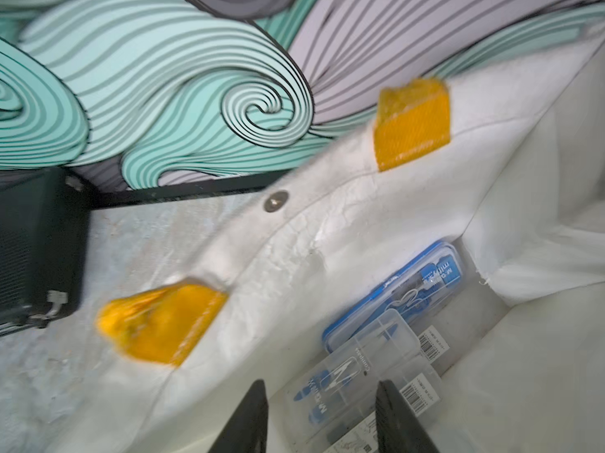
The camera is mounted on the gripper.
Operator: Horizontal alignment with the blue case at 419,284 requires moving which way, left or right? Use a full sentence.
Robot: The blue case at 419,284 is positioned to the gripper's right.
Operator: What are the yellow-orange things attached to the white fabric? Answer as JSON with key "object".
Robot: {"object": "straps"}
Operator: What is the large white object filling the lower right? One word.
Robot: bag
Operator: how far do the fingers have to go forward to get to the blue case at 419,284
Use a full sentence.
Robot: The forward distance from the fingertips along the gripper's pointing direction to the blue case at 419,284 is 0.158 metres.
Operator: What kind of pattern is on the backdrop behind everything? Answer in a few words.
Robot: teal and grey swirling waves
